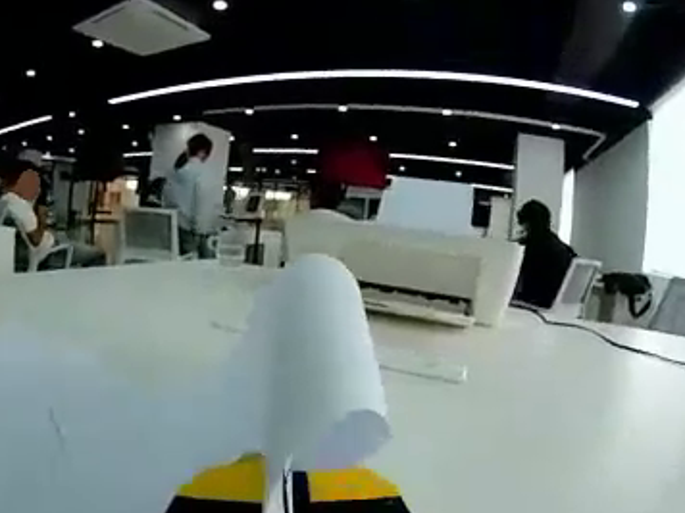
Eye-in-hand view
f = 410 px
Query: Depth to the white printer located at (x=430, y=269), please.
Result: 2.3 ft
Query: Tell me the distance from the camera to point (x=620, y=173).
Result: 13.5 ft
Query: ok so point (x=456, y=171) and point (x=566, y=81), which one is further away from the camera in this shot
Result: Point (x=456, y=171)
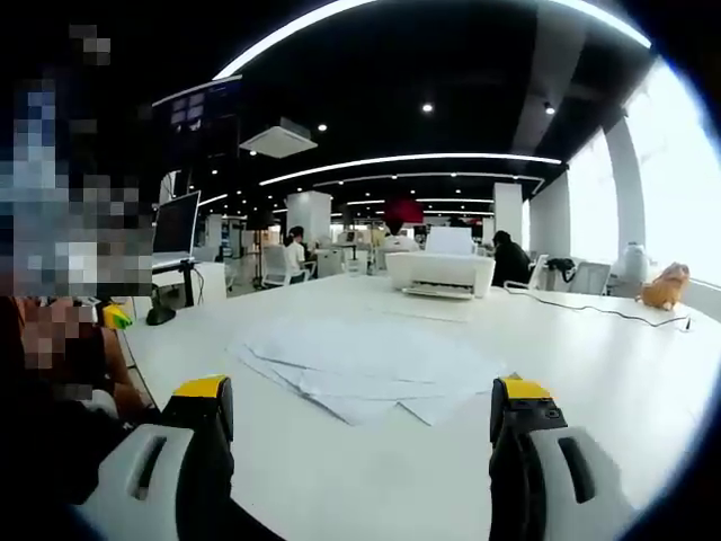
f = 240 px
Query: Depth to the white printer located at (x=442, y=274), please.
Result: 2.8 ft
Query: Tell me the distance from the camera to point (x=183, y=397).
Result: 0.2 ft
Query: ok so point (x=429, y=153) and point (x=229, y=211), which one is further away from the camera in this shot
Result: Point (x=229, y=211)
